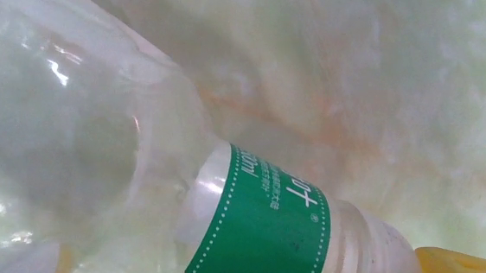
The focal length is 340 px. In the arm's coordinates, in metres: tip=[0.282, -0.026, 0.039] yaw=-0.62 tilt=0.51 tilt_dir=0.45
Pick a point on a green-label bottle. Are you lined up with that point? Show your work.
Green-label bottle: at (258, 229)
Where the gripper would land: (239, 244)
Offset right in the picture ~ -0.001 m
Offset up in the picture ~ 0.012 m
Picture right, in the arm's axes = (cos(yaw), sin(yaw)) = (cos(-0.62), sin(-0.62)) = (0.814, -0.581)
Picture up, in the arm's axes = (-sin(yaw), cos(yaw)) = (0.581, 0.814)
Move = offset right * picture right + offset up * picture up = -0.001 * (0.814, -0.581) + 0.012 * (0.581, 0.814) = (0.006, 0.010) m
New position = tip + move = (0.282, -0.026) + (0.006, 0.010) = (0.288, -0.016) m
Distance to move = sqrt(0.006**2 + 0.010**2) = 0.012 m
Lined up (within 0.02 m)? 0.012 < 0.02, so yes
